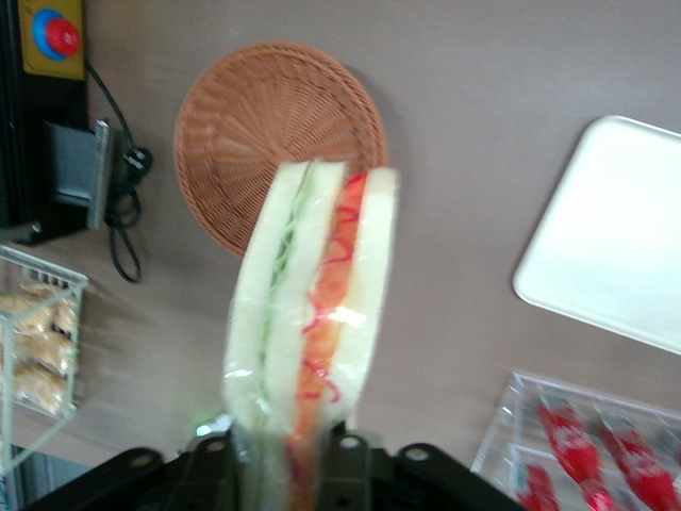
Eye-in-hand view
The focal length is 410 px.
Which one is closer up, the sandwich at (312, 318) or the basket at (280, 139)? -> the sandwich
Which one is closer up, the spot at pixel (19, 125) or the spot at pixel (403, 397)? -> the spot at pixel (19, 125)
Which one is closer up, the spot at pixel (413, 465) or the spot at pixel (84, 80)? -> the spot at pixel (413, 465)
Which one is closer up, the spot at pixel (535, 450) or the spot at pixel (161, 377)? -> the spot at pixel (535, 450)
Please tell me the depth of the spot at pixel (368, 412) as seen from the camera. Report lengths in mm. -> 712 mm
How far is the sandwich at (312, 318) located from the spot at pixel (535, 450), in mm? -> 657 mm
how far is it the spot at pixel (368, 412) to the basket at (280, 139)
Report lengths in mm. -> 470 mm
